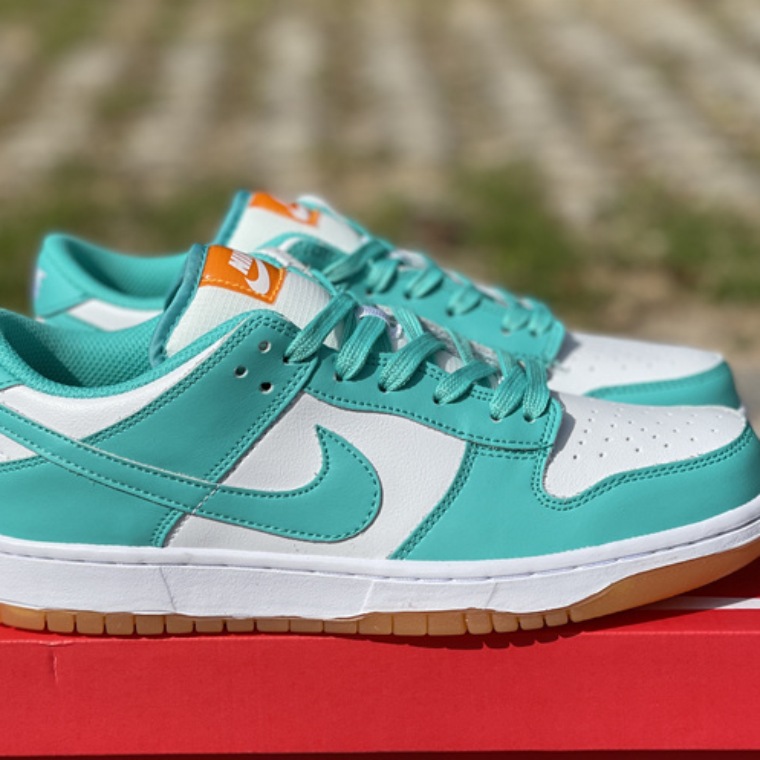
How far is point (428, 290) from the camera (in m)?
0.798
